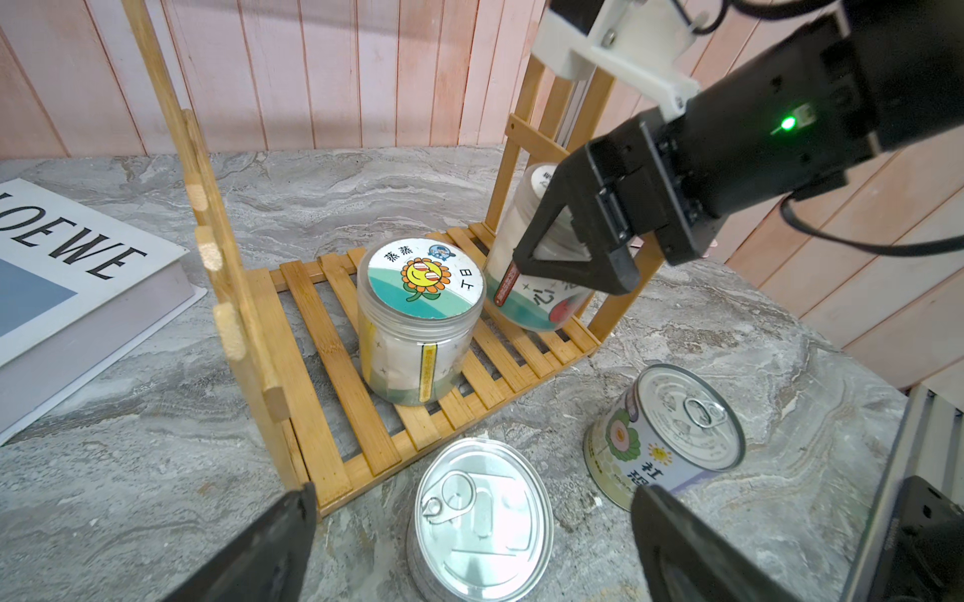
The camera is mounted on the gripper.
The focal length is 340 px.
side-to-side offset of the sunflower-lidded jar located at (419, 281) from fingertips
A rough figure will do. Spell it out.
Left three centimetres.
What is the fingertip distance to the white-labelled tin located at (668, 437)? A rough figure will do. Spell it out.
Seventeen centimetres.
